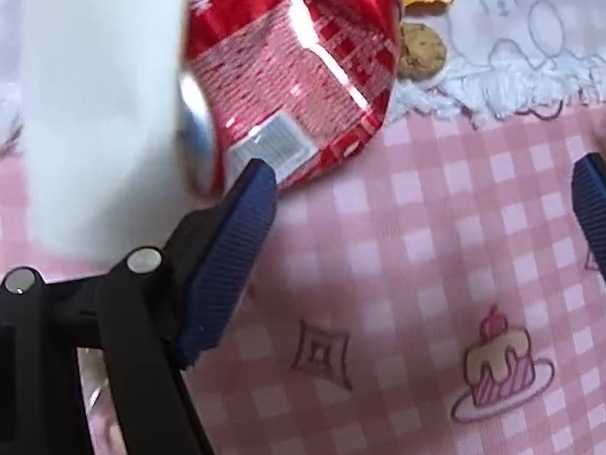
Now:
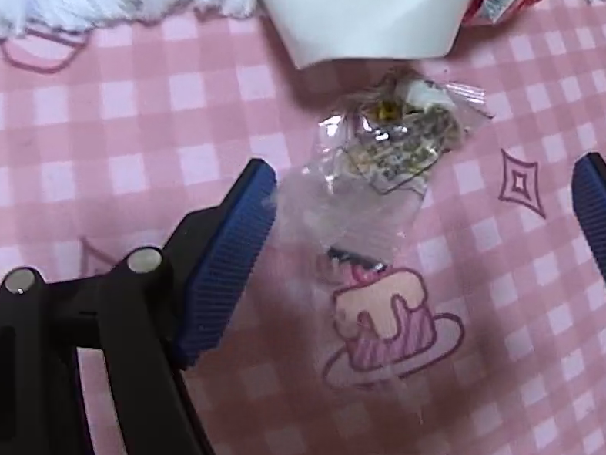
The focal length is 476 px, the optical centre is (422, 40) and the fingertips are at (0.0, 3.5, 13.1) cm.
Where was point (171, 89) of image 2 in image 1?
out of view
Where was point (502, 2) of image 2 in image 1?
[287, 165]
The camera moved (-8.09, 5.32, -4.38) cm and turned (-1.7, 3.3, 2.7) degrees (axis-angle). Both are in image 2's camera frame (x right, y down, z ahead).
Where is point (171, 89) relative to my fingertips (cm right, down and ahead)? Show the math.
Same point in image 1: out of view, so can't triangulate
Depth by eye ≈ 13.9 cm
Right of the camera ≈ -8.2 cm
Down from the camera ≈ 1.6 cm
Offset = (right, down, depth) - fingertips = (-8.2, 1.6, 13.9) - (0.0, 3.5, 13.1) = (-8.2, -1.9, 0.8) cm
Would closing now pinch that exact spot? no
